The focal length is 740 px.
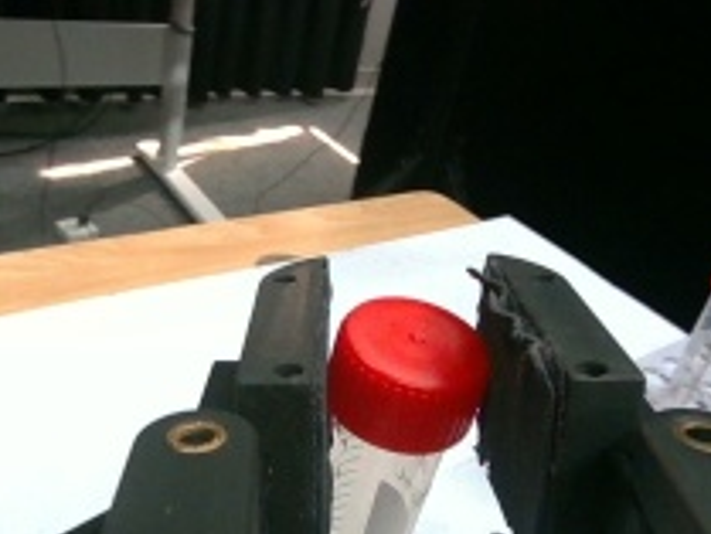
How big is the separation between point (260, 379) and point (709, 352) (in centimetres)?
41.1

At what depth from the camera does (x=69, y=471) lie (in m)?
0.348

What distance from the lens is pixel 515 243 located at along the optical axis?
0.685 metres

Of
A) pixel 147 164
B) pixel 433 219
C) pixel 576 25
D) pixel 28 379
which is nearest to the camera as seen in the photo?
pixel 28 379

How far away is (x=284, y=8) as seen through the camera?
97.15 inches

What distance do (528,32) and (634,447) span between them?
142.9 centimetres

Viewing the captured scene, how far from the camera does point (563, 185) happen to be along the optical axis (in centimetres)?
139.5

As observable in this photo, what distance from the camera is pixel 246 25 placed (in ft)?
7.917

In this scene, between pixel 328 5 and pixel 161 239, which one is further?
pixel 328 5

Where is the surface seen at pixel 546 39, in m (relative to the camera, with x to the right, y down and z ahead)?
(0.345, -0.413, 1.364)

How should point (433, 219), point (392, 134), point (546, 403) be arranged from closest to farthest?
point (546, 403)
point (433, 219)
point (392, 134)

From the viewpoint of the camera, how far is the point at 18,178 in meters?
1.793

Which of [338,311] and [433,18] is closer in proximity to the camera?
[338,311]

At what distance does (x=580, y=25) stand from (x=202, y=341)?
3.528 ft

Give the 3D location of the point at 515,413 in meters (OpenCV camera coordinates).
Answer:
(0.019, 0.018, 0.088)

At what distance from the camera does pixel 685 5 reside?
1141 mm

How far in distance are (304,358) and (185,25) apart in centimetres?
182.6

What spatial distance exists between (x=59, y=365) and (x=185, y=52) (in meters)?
1.522

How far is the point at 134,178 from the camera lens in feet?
6.329

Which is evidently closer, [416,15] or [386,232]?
[386,232]

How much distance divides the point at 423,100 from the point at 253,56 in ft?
3.465

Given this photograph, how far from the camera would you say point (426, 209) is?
746 millimetres

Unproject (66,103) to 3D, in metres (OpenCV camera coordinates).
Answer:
(-0.877, -0.494, 2.227)
